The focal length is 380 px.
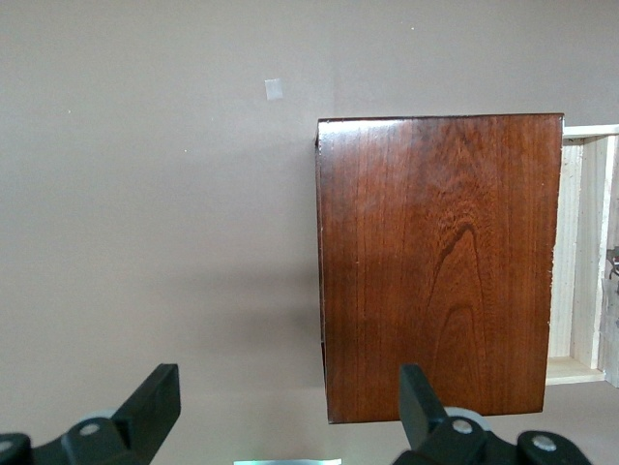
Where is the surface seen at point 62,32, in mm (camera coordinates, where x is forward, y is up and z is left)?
(553, 303, 372)

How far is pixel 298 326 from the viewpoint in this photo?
0.636 m

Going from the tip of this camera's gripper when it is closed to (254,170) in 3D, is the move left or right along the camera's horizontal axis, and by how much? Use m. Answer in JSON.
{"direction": "left", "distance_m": 0.081}

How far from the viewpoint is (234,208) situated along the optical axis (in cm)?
60.1

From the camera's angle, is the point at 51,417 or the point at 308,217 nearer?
the point at 308,217

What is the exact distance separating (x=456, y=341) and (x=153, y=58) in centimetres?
57.5

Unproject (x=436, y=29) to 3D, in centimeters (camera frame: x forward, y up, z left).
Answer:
(56.4, 31.4, -18.8)

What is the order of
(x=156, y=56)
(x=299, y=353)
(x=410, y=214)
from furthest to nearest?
(x=299, y=353)
(x=156, y=56)
(x=410, y=214)

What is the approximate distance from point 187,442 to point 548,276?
0.638 meters

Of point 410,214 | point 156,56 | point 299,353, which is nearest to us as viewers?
point 410,214

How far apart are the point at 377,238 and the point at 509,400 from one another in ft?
0.828

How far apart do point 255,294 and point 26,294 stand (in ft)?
1.247

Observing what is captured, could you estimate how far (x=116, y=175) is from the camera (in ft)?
1.929

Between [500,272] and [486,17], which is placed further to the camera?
[486,17]

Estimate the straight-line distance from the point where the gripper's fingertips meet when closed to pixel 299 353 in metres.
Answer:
0.499

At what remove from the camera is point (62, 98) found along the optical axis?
56.7cm

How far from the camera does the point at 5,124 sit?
57.2 cm

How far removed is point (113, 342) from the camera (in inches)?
24.92

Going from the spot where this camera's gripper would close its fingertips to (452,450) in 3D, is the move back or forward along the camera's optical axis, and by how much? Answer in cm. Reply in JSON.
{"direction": "back", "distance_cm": 6.9}

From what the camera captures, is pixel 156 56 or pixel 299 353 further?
pixel 299 353

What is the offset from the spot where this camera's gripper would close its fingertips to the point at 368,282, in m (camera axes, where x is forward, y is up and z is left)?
(0.247, 0.012, -0.071)

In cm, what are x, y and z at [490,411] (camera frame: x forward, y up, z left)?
(44.0, -20.6, -21.1)

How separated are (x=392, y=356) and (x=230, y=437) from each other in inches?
16.01

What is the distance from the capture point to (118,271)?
2.012ft

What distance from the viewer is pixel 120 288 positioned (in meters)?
0.618

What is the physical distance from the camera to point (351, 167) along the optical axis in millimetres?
391

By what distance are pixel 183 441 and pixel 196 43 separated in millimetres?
668
